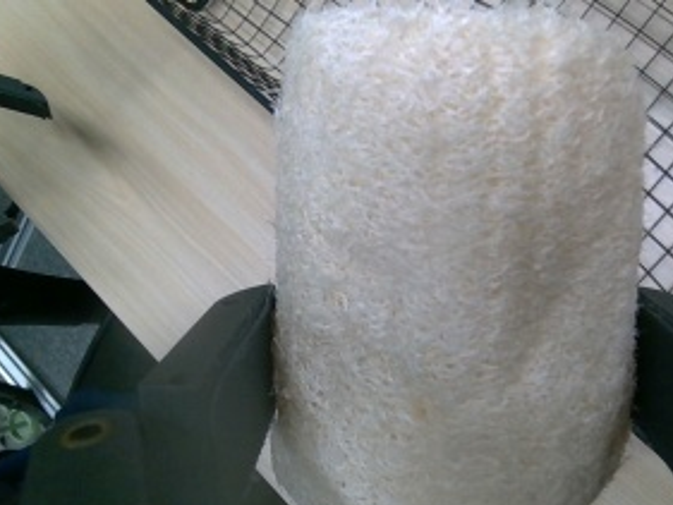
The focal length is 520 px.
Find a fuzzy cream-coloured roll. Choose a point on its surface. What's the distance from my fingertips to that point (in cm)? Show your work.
Where the fingertips would meet: pixel (442, 317), depth ≈ 11.2 cm
Fuzzy cream-coloured roll: pixel (461, 120), depth ≈ 6.3 cm
Ahead = object depth − fingertip depth = 6.3 − 11.2 = -4.9 cm
Right of the fingertips ≈ -0.2 cm
Down from the fingertips ≈ -2.7 cm
Straight-line distance = √(ahead² + right² + down²) = √((-4.9)² + (-0.2)² + (-2.7)²) = 5.6 cm
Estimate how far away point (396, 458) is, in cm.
7.6
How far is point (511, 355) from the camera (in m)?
0.072
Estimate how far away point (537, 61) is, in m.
0.064
